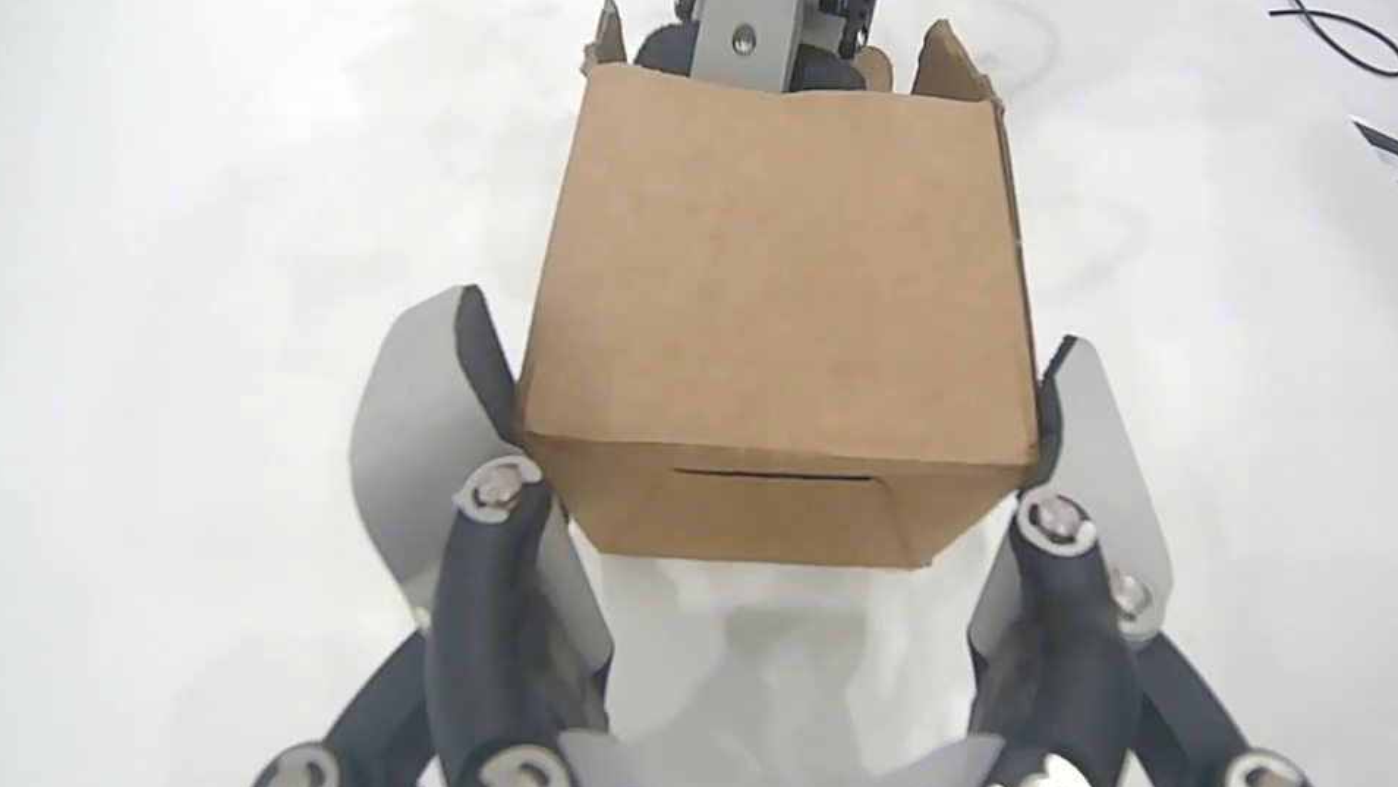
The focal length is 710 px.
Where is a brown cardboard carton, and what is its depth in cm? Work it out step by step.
Location: (784, 355)
Edges: (542, 271), (1026, 307)
Apparent span = sqrt((1026 - 542)^2 + (307 - 271)^2) = 485 px
Actual span ≈ 8.2 cm
Depth = focal length * actual span / apparent span = 710 * 8.2 / 485 = 12.0 cm
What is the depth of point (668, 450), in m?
0.106
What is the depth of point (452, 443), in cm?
8.9
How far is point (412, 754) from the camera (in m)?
0.077
